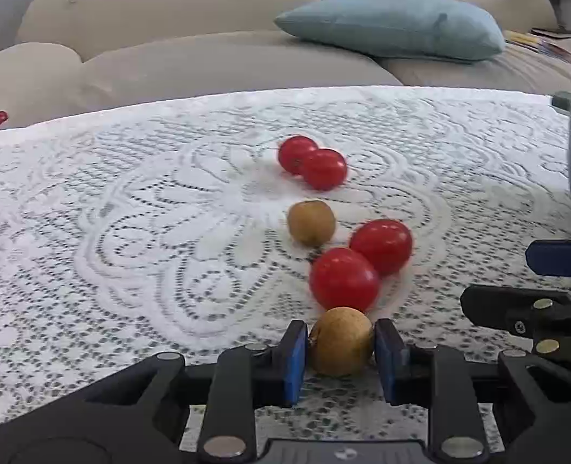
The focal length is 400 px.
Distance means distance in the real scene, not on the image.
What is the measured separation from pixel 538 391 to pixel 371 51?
78.0 cm

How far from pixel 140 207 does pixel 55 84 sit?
59.6cm

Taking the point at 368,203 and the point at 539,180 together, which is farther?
the point at 539,180

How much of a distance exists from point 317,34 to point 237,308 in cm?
69.2

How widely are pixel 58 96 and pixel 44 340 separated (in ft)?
1.904

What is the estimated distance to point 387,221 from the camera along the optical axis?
20.1 cm

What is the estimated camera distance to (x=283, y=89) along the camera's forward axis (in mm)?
513

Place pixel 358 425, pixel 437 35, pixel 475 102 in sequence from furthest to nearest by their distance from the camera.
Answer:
pixel 437 35 → pixel 475 102 → pixel 358 425

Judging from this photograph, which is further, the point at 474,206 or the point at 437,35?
the point at 437,35

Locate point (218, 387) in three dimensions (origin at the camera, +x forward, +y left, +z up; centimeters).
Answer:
(8.4, 1.6, -3.4)

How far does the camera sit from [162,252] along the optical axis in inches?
9.07

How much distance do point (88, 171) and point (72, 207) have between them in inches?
2.60

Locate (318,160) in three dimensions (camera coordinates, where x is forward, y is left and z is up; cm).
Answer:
(27.5, -2.2, 4.9)

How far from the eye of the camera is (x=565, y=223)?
240mm

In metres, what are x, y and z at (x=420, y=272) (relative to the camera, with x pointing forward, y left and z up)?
(0.207, -0.072, -0.022)

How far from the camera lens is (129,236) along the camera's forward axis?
9.63 inches

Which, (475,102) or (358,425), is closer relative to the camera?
(358,425)

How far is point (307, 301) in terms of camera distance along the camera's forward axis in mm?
194

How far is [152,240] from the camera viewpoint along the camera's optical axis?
241 mm

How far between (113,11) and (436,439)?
130.9 centimetres

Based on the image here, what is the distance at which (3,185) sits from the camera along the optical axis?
32.5cm

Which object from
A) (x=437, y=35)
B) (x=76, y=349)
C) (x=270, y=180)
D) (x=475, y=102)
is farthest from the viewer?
(x=437, y=35)

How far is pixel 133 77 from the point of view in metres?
0.611
